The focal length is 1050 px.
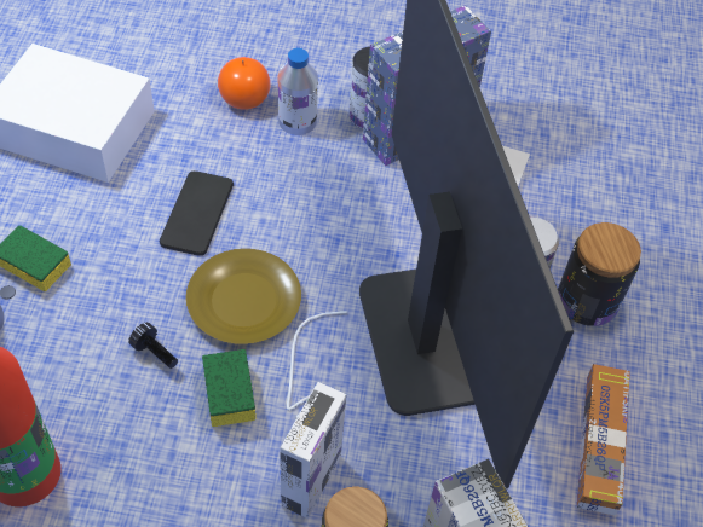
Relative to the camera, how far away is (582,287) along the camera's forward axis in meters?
1.38

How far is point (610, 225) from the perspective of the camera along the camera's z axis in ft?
4.53

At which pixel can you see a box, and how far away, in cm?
(68, 111), 153.1 cm

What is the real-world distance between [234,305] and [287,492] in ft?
1.01

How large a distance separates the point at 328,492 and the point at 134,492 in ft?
0.77

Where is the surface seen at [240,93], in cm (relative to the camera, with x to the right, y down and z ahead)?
(-16.9, -25.9, 159.7)

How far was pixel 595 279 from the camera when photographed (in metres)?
1.35

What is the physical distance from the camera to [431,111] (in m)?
1.25

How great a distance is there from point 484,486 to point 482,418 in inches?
4.31

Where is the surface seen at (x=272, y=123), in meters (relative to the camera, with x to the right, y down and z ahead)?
(-0.123, -0.218, 1.635)

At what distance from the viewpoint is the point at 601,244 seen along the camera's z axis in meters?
1.36

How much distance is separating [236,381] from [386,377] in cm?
19.7

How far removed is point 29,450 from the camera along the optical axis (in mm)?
1168

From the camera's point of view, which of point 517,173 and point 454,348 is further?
point 517,173

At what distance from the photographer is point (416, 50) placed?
4.171 feet

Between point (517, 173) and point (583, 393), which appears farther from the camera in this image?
point (517, 173)

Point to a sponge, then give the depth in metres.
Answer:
(32, 258), 1.429 metres

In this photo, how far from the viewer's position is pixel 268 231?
4.964 feet

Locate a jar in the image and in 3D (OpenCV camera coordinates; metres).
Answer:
[599,273], at (0.320, 0.013, 1.347)

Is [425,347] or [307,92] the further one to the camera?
[307,92]
